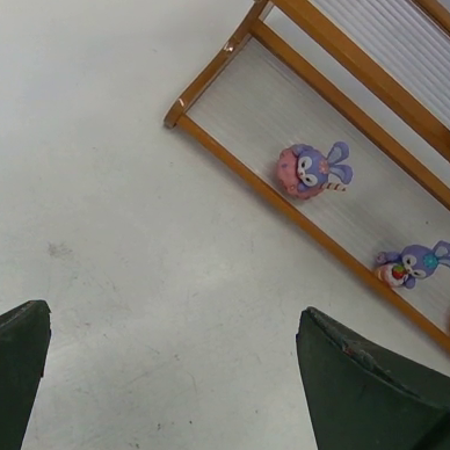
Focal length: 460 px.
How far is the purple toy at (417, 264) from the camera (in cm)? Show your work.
Real span ≈ 3.6 cm
Edges: (413, 244), (421, 278)
Apparent span = √((421 − 413)² + (278 − 244)²) = 35 px
Depth = focal length × real span ÷ apparent span = 460 × 3.6 ÷ 35 = 47.3 cm
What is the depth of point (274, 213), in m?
0.47
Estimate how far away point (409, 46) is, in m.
0.38
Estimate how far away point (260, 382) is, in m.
0.41
